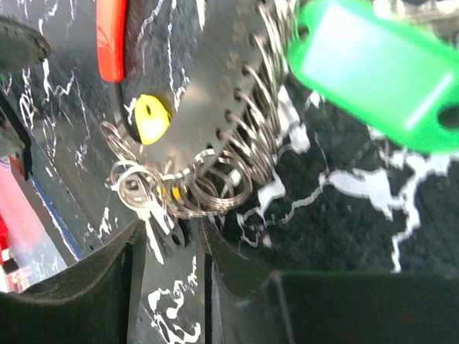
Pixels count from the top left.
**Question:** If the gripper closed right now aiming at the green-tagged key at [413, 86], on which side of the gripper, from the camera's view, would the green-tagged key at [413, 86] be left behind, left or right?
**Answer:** right

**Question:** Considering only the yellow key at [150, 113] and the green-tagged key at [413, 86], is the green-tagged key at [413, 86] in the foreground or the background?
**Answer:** the foreground

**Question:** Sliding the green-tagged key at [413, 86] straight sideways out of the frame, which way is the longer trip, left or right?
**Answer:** left

